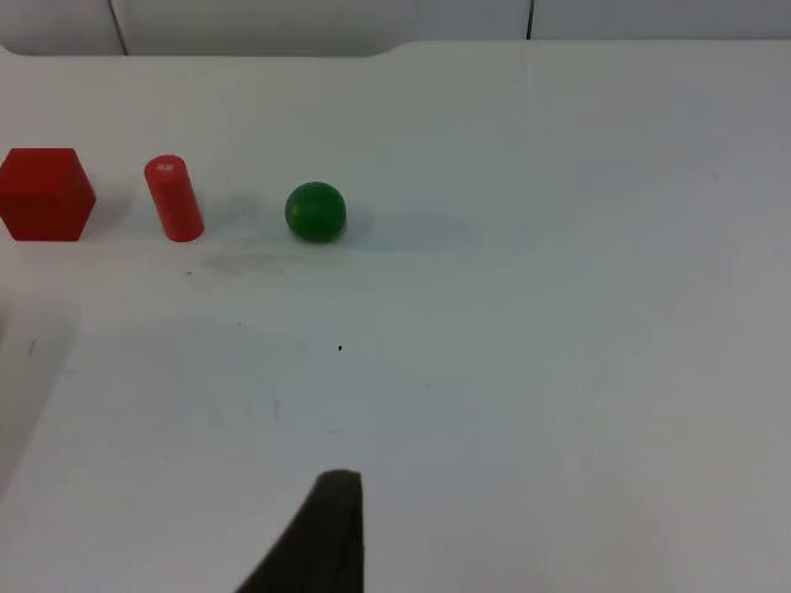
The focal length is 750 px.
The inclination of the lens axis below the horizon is 48 degrees.
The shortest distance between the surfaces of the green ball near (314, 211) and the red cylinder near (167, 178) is 6.4 cm.
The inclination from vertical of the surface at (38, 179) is 88 degrees.
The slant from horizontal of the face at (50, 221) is 88 degrees.
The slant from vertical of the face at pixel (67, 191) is 1 degree.
